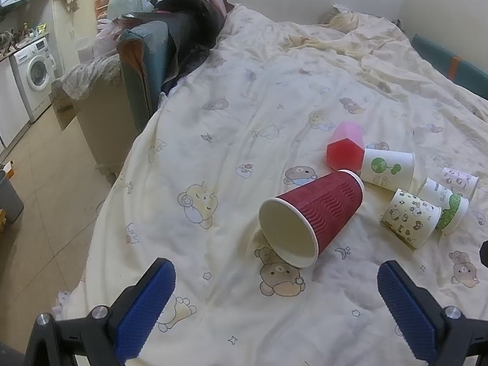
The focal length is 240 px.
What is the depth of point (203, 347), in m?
0.172
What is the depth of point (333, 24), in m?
1.070
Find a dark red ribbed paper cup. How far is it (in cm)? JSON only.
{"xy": [300, 221], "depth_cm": 22.4}
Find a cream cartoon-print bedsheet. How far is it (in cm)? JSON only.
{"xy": [253, 337], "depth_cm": 19.0}
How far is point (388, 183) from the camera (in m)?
0.335
